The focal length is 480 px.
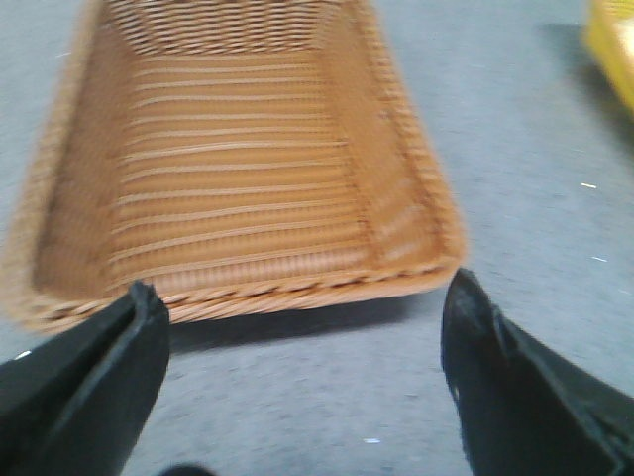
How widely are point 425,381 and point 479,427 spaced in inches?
8.06

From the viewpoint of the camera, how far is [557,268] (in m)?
0.35

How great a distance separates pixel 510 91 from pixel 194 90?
0.31m

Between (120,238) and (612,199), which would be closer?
(120,238)

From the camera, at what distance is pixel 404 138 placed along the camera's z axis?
327mm

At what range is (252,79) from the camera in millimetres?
440

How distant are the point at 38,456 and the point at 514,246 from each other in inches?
13.63

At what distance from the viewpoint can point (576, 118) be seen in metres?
0.47

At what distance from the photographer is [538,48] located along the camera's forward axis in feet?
1.81

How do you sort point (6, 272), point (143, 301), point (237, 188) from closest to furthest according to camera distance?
point (143, 301) → point (6, 272) → point (237, 188)

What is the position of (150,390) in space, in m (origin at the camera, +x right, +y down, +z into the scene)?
(-0.033, 0.034, 0.097)

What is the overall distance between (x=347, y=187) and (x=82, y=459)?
0.30 meters

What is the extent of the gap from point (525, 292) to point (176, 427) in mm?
236

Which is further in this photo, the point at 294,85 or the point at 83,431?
the point at 294,85

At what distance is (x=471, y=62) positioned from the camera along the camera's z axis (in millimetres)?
520

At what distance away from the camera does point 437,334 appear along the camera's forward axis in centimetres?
30.5

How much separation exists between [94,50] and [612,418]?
40.3 centimetres

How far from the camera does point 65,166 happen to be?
29.5 centimetres

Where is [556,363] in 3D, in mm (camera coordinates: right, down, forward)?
(38, 23, 78)

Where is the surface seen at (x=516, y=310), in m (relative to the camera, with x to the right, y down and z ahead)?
(0.131, 0.063, 0.323)

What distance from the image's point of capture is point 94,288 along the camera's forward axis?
27.9 centimetres

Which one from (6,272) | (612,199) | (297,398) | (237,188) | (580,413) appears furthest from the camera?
(612,199)

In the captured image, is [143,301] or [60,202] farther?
[60,202]
